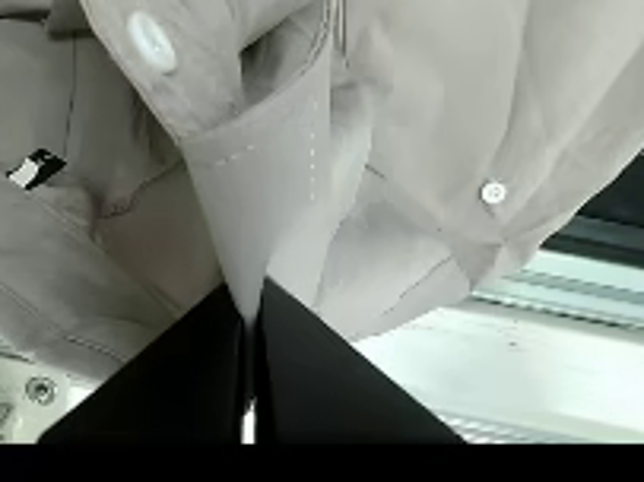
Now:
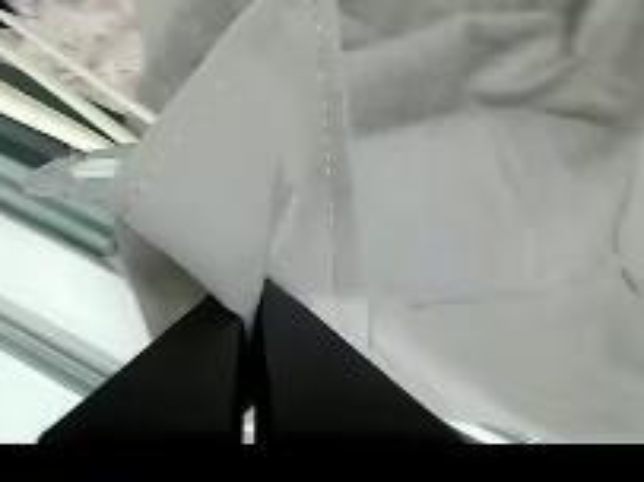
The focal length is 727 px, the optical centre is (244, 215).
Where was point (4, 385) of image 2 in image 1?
out of view
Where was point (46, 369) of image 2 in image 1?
out of view
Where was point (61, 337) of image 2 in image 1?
out of view
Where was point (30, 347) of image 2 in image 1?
out of view
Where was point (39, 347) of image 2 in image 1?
out of view
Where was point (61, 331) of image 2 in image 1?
out of view
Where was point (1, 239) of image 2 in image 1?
out of view
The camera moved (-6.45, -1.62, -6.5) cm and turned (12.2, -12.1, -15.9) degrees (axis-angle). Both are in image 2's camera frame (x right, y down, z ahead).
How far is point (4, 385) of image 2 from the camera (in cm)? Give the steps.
In image 1: out of view, so can't triangulate
Depth by eye: about 60.4 cm
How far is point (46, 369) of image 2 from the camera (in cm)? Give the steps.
In image 1: out of view, so can't triangulate
Depth by eye: about 58.6 cm
